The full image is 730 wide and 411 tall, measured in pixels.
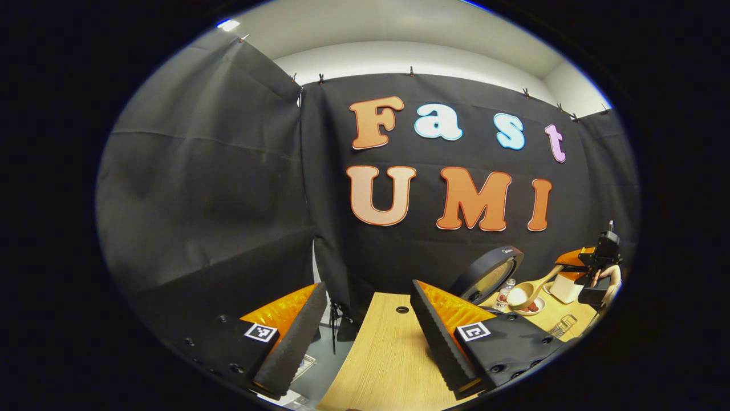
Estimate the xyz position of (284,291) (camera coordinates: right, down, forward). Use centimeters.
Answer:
(-35.5, 42.0, 66.1)

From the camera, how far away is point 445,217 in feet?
2.506

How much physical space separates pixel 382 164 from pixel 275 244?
621 mm

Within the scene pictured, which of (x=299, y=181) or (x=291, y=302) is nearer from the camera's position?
(x=291, y=302)

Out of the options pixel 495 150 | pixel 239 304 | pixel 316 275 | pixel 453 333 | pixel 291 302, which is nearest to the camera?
pixel 453 333

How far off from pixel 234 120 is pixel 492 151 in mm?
1083

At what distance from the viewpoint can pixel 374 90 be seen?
0.793 meters

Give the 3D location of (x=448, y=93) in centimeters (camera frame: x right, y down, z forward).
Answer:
(43.0, -66.6, 69.7)

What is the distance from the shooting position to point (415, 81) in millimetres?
732

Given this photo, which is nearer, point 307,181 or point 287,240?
point 287,240

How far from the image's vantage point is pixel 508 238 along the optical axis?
68.2cm

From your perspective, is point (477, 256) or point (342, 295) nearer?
point (477, 256)

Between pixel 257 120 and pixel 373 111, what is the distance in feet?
1.836

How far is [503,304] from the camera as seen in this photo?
0.457m

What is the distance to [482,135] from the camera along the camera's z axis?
0.679 meters

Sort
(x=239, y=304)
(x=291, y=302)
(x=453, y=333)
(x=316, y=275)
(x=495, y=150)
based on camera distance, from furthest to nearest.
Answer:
(x=316, y=275) → (x=495, y=150) → (x=239, y=304) → (x=291, y=302) → (x=453, y=333)

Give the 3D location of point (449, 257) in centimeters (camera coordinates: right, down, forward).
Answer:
(40.0, 27.4, 77.7)

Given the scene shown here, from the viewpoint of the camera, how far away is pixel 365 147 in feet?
2.759

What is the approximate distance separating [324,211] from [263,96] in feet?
2.393

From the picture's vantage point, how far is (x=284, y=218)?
747 mm

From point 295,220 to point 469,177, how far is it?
33.34 inches

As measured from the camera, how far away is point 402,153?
0.795 metres

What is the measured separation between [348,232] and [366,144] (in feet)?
1.726
